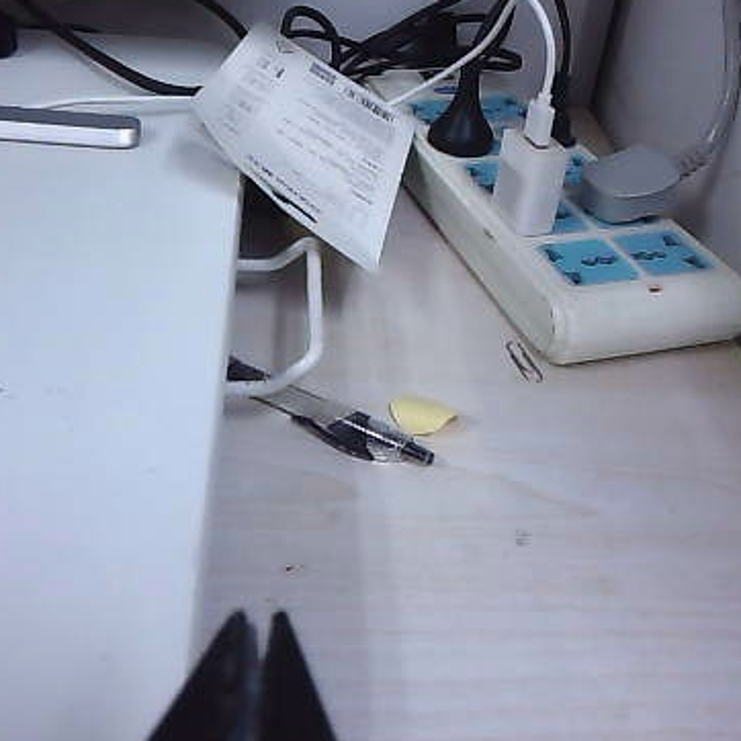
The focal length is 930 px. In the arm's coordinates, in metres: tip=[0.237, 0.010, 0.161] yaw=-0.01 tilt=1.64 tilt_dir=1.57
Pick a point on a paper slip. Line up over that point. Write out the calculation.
Paper slip: pixel (308, 146)
Spot straight below the gripper: below the image
Error right in the image: about -0.010 m
Error up in the image: about 0.348 m
Image right, in the arm's axes = (cos(yaw), sin(yaw)) = (cos(-0.01), sin(-0.01)) = (1.000, -0.010)
Image up, in the arm's axes = (-sin(yaw), cos(yaw)) = (0.010, 1.000)
Move = error right * image right + error up * image up = -0.010 * (1.000, -0.010) + 0.348 * (0.010, 1.000) = (-0.007, 0.348) m
Goal = tip + move = (0.237, 0.010) + (-0.007, 0.348) = (0.230, 0.358) m
Distance to move = sqrt((-0.007)^2 + 0.348^2) = 0.348 m
Lined up before moving (within 0.02 m)? 0.348 >= 0.02, so no
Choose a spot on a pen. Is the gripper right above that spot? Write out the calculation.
Pen: pixel (367, 434)
Spot straight below the gripper: below the image
Error right in the image: about 0.024 m
Error up in the image: about 0.221 m
Image right, in the arm's axes = (cos(yaw), sin(yaw)) = (cos(-0.01), sin(-0.01)) = (1.000, -0.010)
Image up, in the arm's axes = (-sin(yaw), cos(yaw)) = (0.010, 1.000)
Move = error right * image right + error up * image up = 0.024 * (1.000, -0.010) + 0.221 * (0.010, 1.000) = (0.026, 0.221) m
Goal = tip + move = (0.237, 0.010) + (0.026, 0.221) = (0.263, 0.231) m
Distance to move = sqrt(0.026^2 + 0.221^2) = 0.223 m
Lined up (within 0.02 m)? 0.223 >= 0.02, so no
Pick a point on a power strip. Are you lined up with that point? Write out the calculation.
Power strip: pixel (582, 238)
Spot straight below the gripper: below the image
Error right in the image: about 0.120 m
Error up in the image: about 0.324 m
Image right, in the arm's axes = (cos(yaw), sin(yaw)) = (cos(-0.01), sin(-0.01)) = (1.000, -0.010)
Image up, in the arm's axes = (-sin(yaw), cos(yaw)) = (0.010, 1.000)
Move = error right * image right + error up * image up = 0.120 * (1.000, -0.010) + 0.324 * (0.010, 1.000) = (0.123, 0.323) m
Goal = tip + move = (0.237, 0.010) + (0.123, 0.323) = (0.360, 0.333) m
Distance to move = sqrt(0.123^2 + 0.323^2) = 0.346 m
Lined up (within 0.02 m)? 0.346 >= 0.02, so no
